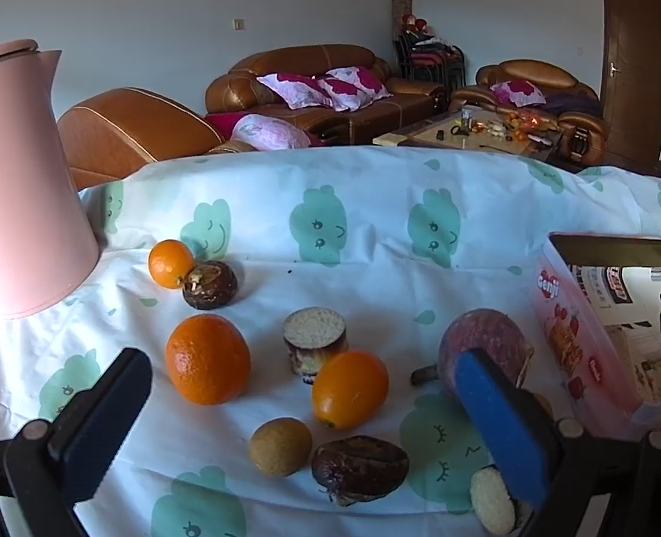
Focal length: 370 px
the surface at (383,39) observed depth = 367 centimeters
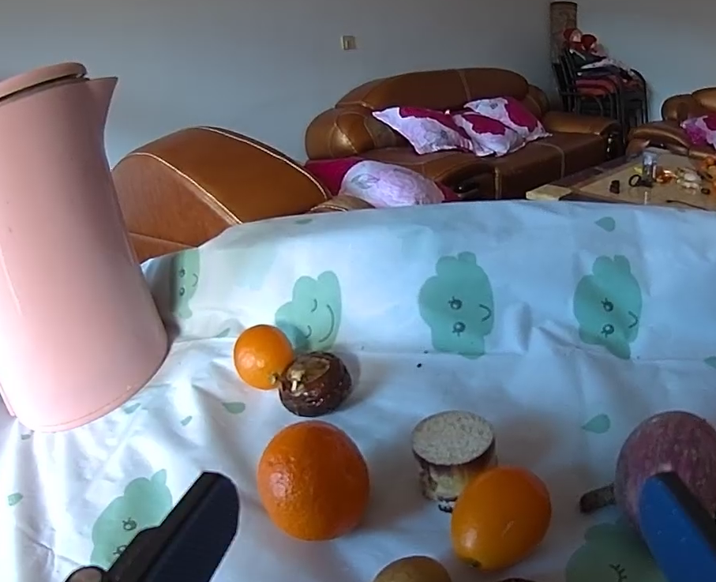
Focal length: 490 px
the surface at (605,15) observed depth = 346 centimeters
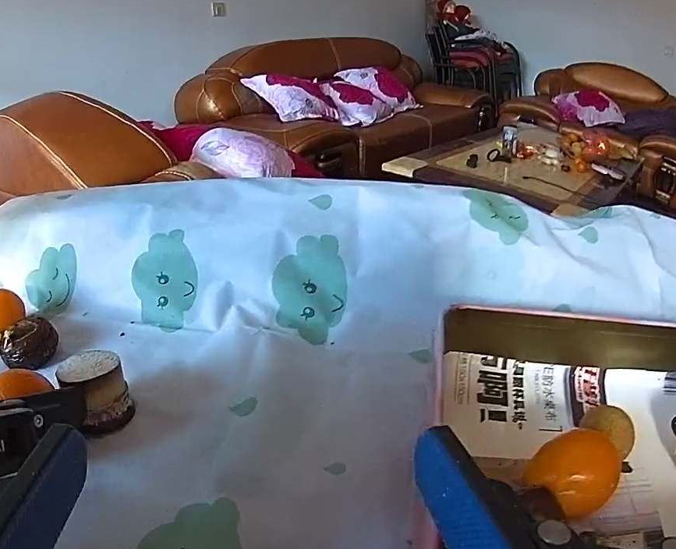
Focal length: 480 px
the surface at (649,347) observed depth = 21 centimeters
